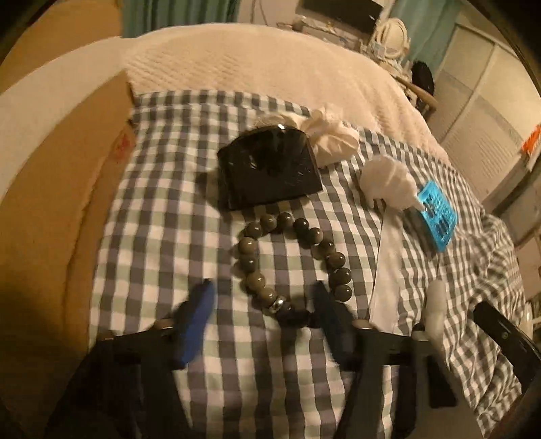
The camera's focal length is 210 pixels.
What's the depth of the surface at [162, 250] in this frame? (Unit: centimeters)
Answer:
approximately 11.7 centimeters
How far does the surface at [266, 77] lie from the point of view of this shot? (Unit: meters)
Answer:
approximately 0.215 meters
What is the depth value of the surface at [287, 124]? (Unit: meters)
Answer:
approximately 0.146 meters
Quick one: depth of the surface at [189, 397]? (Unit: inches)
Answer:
approximately 3.0 inches
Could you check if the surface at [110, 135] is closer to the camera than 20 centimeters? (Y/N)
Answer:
Y
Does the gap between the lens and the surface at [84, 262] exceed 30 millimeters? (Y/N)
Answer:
Y
